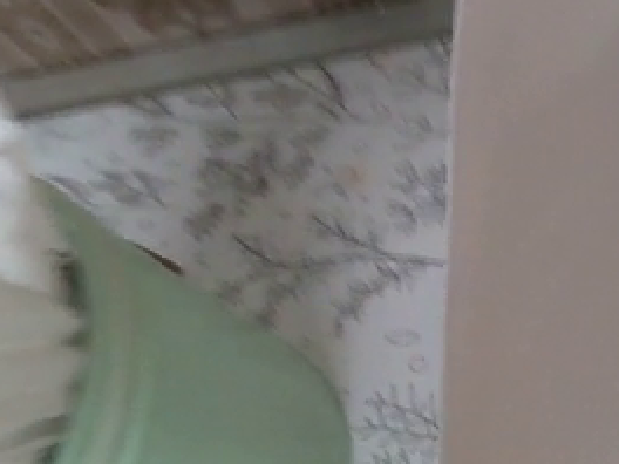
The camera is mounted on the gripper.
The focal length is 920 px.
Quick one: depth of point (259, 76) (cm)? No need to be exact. About 40 centimetres
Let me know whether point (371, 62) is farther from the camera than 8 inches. Yes
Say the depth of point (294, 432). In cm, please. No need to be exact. About 27 centimetres
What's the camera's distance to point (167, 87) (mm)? About 415 millimetres
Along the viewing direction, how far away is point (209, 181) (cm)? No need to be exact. About 38 centimetres
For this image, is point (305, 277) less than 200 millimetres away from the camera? No
